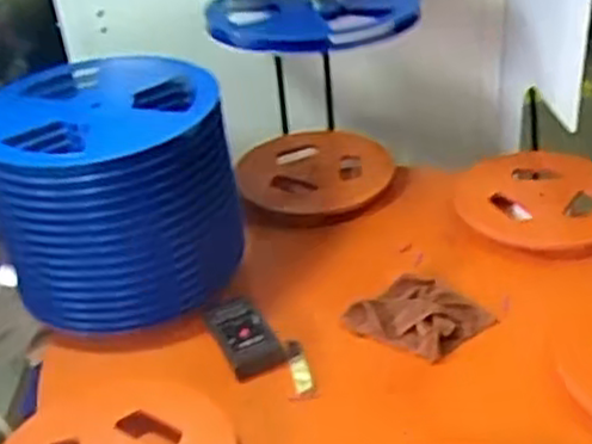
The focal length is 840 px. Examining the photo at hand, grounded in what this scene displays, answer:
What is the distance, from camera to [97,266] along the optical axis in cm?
112.9

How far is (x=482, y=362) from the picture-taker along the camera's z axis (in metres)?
1.063

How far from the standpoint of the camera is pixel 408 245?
1.276 meters

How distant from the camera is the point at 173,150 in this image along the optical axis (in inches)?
41.04

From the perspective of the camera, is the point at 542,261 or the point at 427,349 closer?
the point at 427,349

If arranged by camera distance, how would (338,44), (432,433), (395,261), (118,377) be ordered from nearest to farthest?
(432,433)
(118,377)
(338,44)
(395,261)

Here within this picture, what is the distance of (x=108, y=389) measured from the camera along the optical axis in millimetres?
1047

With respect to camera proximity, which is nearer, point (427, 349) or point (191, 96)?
point (427, 349)

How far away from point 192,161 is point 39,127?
21.3 cm

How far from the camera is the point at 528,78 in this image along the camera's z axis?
1513mm

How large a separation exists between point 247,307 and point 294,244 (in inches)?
7.13

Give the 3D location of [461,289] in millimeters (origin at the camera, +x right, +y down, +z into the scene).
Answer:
(234, 96, 1181)

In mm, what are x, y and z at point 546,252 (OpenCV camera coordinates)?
(369, 45, 1225)

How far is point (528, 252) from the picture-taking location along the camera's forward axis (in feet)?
4.014

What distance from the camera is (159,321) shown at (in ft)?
3.915

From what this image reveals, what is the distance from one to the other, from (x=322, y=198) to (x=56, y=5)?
62.0cm

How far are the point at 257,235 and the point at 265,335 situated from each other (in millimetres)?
238

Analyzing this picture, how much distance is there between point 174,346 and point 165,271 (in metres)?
0.103

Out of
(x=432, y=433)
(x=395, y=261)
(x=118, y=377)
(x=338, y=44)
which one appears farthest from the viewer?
(x=395, y=261)

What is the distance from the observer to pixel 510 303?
114.6 cm

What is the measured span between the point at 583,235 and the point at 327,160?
0.467m

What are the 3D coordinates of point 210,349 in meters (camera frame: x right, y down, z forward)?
(-0.113, 0.168, 1.116)

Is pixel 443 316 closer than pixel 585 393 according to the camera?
No
